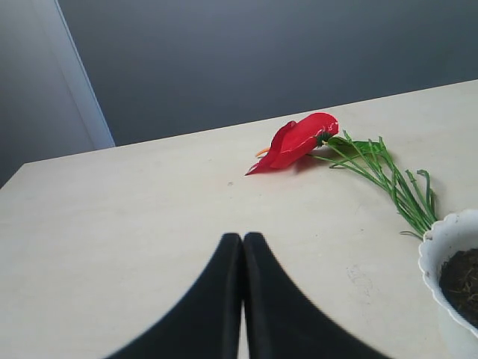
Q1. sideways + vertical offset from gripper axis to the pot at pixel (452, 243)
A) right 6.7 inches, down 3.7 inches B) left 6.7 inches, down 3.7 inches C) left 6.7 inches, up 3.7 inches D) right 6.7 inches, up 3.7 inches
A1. A

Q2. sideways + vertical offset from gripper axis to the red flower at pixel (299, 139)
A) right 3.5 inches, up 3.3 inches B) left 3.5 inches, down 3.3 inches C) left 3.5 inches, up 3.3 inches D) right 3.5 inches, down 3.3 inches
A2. D

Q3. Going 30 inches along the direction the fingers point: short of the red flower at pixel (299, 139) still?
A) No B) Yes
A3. A

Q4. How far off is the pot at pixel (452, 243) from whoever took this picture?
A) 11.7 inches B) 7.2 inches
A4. A

